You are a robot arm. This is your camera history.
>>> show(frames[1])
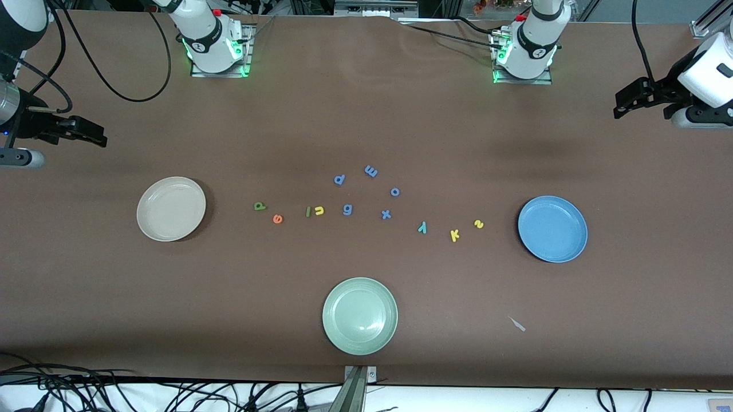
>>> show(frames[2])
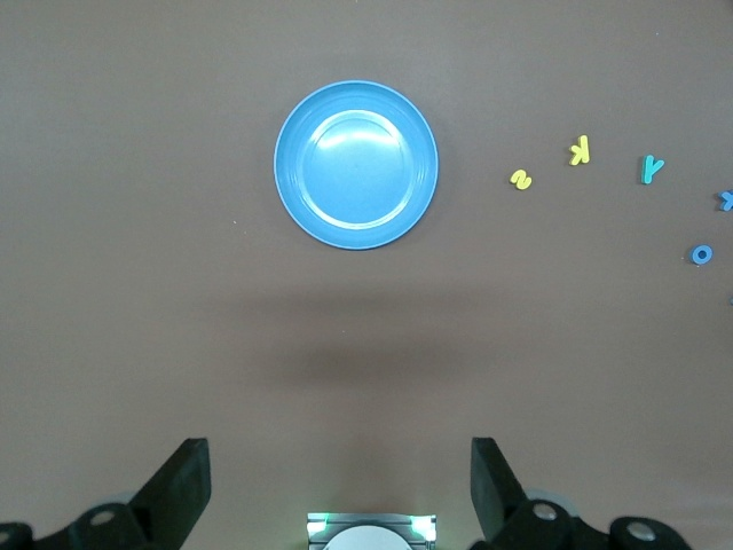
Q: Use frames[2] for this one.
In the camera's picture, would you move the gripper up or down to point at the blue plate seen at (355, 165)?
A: Should be up.
